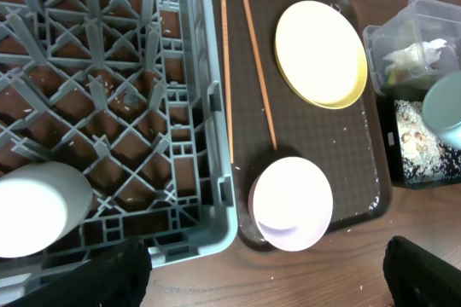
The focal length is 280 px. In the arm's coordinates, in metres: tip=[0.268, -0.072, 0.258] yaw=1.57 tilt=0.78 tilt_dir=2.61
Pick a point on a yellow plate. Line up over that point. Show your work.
Yellow plate: at (318, 48)
Spot straight below the gripper: (162, 219)
Error right in the picture ≈ 0.229 m
Error up in the picture ≈ 0.281 m
Picture right, in the arm's axes = (cos(yaw), sin(yaw)) = (cos(1.57), sin(1.57)) = (0.001, 1.000)
Picture up, in the arm's axes = (-sin(yaw), cos(yaw)) = (-1.000, 0.001)
Move = error right * picture right + error up * picture up = 0.229 * (0.001, 1.000) + 0.281 * (-1.000, 0.001) = (-0.281, 0.229) m
Target = tip + move = (0.268, -0.072) + (-0.281, 0.229) = (-0.013, 0.157) m
Length of the move = sqrt((-0.281)^2 + 0.229^2) = 0.362 m
Lined up before moving (within 0.02 m)? 0.362 >= 0.02, so no
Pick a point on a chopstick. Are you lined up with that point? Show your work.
Chopstick: at (256, 54)
Spot straight below the gripper: (162, 219)
Error right in the picture ≈ 0.114 m
Error up in the picture ≈ 0.239 m
Picture right, in the arm's axes = (cos(yaw), sin(yaw)) = (cos(1.57), sin(1.57)) = (0.001, 1.000)
Picture up, in the arm's axes = (-sin(yaw), cos(yaw)) = (-1.000, 0.001)
Move = error right * picture right + error up * picture up = 0.114 * (0.001, 1.000) + 0.239 * (-1.000, 0.001) = (-0.239, 0.114) m
Target = tip + move = (0.268, -0.072) + (-0.239, 0.114) = (0.029, 0.042) m
Length of the move = sqrt((-0.239)^2 + 0.114^2) = 0.265 m
Lined up (within 0.02 m)? 0.265 >= 0.02, so no
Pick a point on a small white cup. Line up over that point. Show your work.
Small white cup: at (459, 118)
Spot straight below the gripper: (162, 219)
Error right in the picture ≈ 0.359 m
Error up in the picture ≈ 0.139 m
Picture right, in the arm's axes = (cos(yaw), sin(yaw)) = (cos(1.57), sin(1.57)) = (0.001, 1.000)
Picture up, in the arm's axes = (-sin(yaw), cos(yaw)) = (-1.000, 0.001)
Move = error right * picture right + error up * picture up = 0.359 * (0.001, 1.000) + 0.139 * (-1.000, 0.001) = (-0.139, 0.359) m
Target = tip + move = (0.268, -0.072) + (-0.139, 0.359) = (0.129, 0.287) m
Length of the move = sqrt((-0.139)^2 + 0.359^2) = 0.385 m
Lined up before moving (within 0.02 m)? 0.385 >= 0.02, so no
